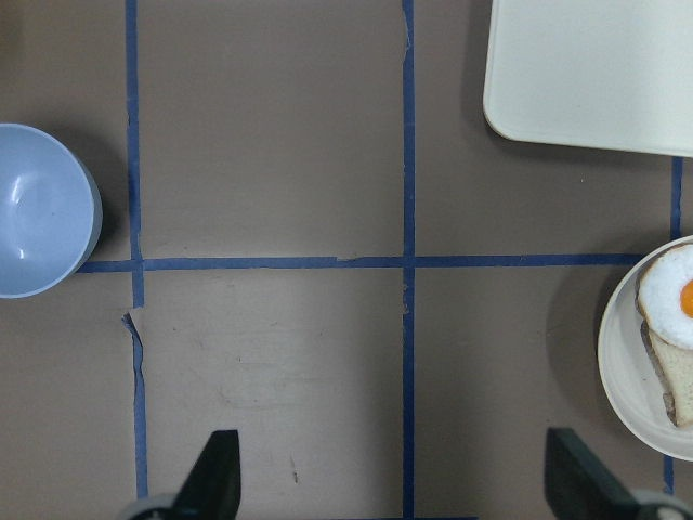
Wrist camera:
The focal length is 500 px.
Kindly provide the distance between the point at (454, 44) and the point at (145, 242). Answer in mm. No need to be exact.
320 millimetres

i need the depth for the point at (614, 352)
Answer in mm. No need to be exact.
443 millimetres

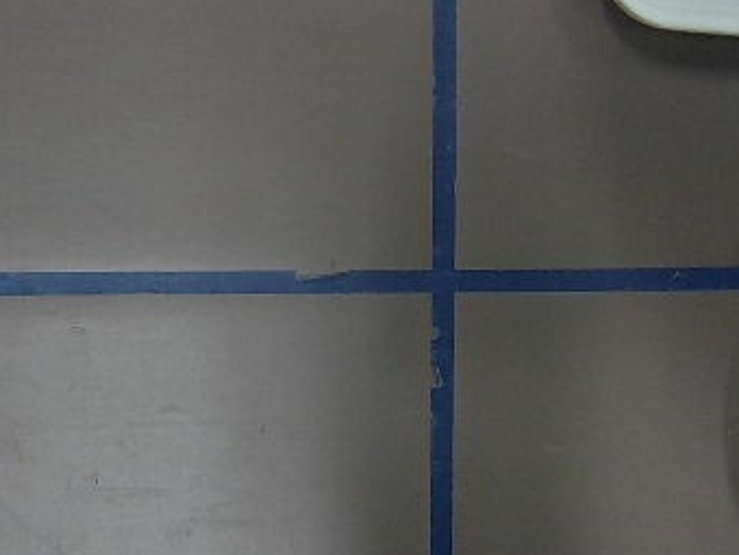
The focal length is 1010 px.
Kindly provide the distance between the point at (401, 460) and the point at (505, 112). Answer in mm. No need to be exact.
157 millimetres

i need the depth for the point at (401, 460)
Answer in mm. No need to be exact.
439 millimetres

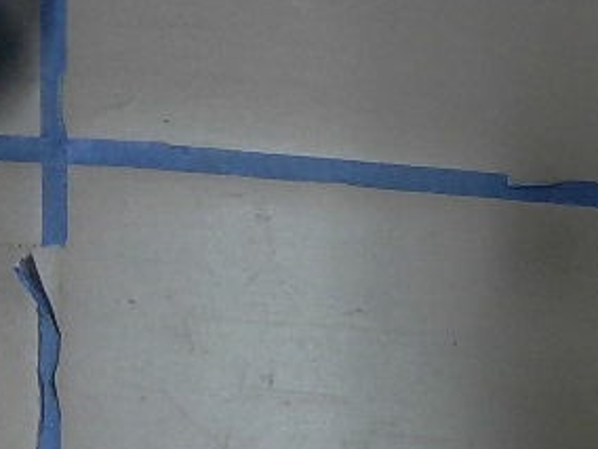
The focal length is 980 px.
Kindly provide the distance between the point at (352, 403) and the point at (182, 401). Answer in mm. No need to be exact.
69 millimetres

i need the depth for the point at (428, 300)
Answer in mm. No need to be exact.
382 millimetres

